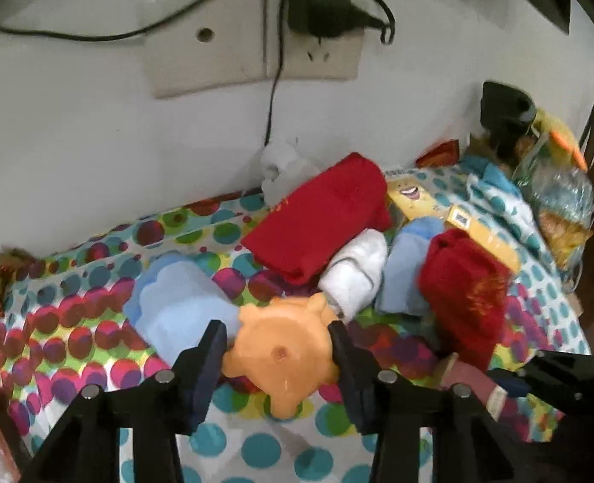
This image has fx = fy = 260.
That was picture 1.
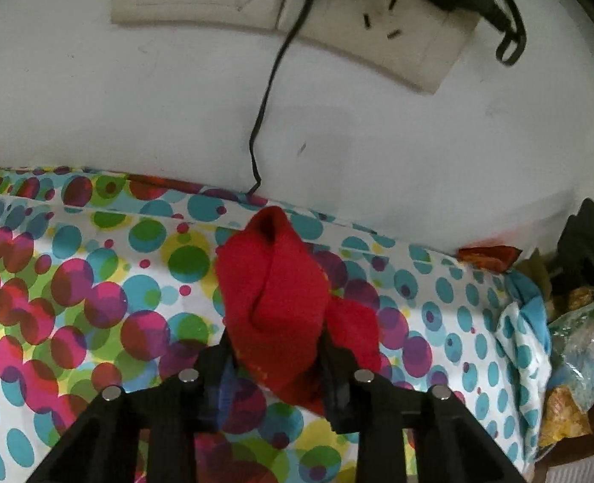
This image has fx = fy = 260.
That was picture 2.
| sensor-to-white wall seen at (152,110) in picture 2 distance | 12.4 cm |
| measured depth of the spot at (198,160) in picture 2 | 15.7 cm |
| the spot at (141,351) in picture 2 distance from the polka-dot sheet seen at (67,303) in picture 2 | 5.7 cm |
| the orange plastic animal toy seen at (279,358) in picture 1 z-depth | 10.2 cm |
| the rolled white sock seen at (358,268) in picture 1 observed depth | 17.0 cm |
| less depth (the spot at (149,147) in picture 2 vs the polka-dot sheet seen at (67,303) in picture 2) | The polka-dot sheet seen at (67,303) in picture 2 |
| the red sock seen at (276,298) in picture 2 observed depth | 9.0 cm |
